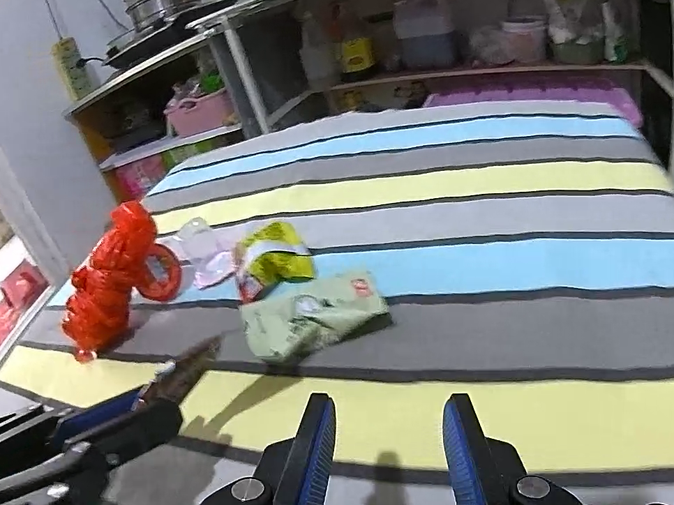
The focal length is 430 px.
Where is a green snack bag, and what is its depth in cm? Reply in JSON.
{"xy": [317, 314], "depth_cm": 22.5}
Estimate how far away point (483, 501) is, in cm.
7.4
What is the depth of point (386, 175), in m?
0.358
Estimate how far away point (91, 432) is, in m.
0.129
